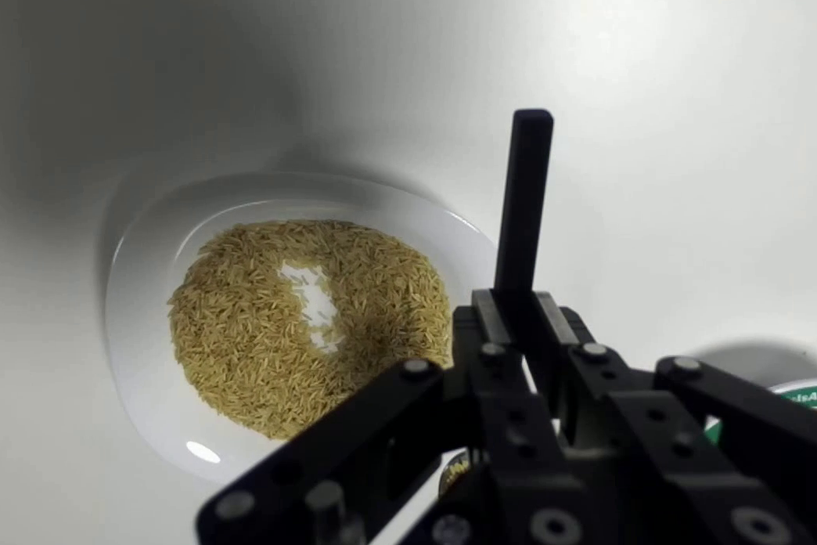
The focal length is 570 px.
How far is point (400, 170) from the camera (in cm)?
30.1
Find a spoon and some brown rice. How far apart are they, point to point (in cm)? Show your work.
Spoon: at (527, 197), depth ≈ 15.8 cm
Brown rice: at (246, 344), depth ≈ 32.5 cm
Offset in the image plane ≈ 14.3 cm
Depth offset = 32.5 - 15.8 = 16.7 cm
Total distance = √(offset in the image plane² + depth offset²) = √(14.3² + 16.7²) = 22.0 cm
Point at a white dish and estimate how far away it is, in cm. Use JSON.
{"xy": [144, 362], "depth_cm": 31.8}
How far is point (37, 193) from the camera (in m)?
0.291
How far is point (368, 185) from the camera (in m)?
0.284
